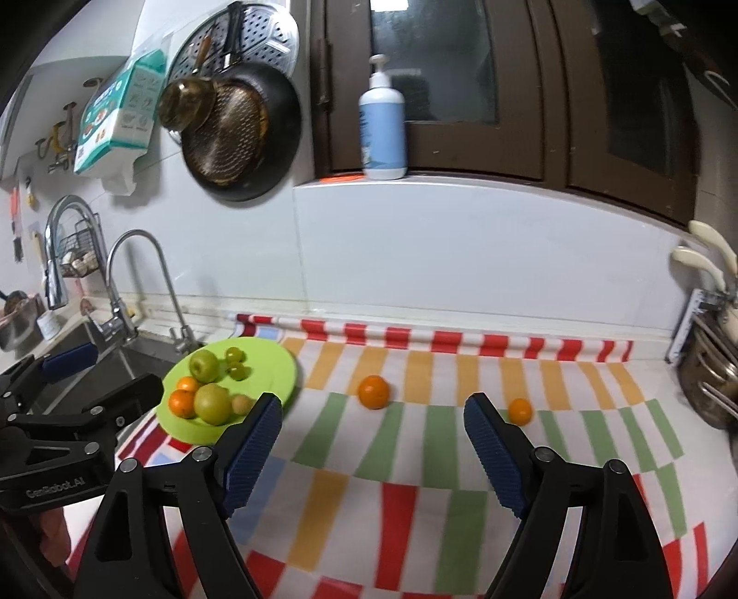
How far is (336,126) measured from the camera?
1.226ft

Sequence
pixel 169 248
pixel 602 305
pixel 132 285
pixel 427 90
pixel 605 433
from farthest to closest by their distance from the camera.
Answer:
pixel 132 285 > pixel 169 248 > pixel 602 305 > pixel 427 90 > pixel 605 433

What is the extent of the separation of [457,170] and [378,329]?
0.273 m

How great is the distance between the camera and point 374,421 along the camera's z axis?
1.055 feet

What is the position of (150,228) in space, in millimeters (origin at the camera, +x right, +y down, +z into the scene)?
(-486, -195, 457)

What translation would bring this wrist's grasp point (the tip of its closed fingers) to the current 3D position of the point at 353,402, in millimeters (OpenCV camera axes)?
(-26, 72, 219)

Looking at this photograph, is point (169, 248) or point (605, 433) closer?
point (605, 433)

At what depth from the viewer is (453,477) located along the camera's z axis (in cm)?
24.8

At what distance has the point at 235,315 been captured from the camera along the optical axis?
0.479m

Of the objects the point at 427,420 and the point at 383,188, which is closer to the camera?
the point at 427,420

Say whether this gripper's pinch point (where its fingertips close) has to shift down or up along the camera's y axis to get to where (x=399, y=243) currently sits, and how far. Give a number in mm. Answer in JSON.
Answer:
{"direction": "up", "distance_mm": 138}

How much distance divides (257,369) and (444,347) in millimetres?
285

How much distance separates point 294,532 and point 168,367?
0.413 m

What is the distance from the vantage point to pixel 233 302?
501 mm

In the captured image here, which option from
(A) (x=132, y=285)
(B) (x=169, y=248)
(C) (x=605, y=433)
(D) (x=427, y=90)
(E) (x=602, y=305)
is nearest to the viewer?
(C) (x=605, y=433)

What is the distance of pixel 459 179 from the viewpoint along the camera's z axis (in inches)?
14.23

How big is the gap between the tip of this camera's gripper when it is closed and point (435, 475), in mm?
185

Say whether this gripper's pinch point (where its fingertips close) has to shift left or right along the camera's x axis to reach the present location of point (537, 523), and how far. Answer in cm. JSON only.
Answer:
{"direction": "right", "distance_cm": 3.7}

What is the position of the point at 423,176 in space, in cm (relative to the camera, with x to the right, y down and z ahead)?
(7.4, -20.8, 37.8)

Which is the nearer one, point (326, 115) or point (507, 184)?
point (507, 184)

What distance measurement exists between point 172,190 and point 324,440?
516mm

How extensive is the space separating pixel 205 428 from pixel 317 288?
271mm

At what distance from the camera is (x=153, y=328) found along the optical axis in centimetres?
53.4

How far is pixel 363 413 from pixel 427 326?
0.542 feet

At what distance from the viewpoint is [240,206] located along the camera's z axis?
40.0 centimetres

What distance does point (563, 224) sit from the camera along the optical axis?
31.4 cm

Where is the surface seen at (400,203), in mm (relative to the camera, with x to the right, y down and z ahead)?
(36, -151, 356)
